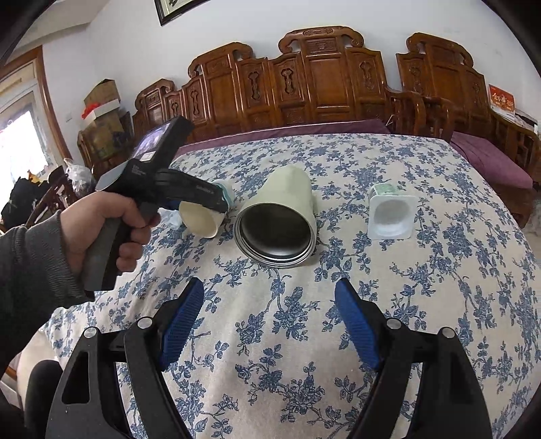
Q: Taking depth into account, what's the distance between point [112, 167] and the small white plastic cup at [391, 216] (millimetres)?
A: 2061
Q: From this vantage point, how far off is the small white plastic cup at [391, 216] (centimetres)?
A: 23.1
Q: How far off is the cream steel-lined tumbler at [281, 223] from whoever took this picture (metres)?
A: 0.249
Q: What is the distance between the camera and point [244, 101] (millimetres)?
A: 1199
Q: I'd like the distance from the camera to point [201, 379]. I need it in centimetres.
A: 15.9
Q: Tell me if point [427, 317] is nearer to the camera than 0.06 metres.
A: no
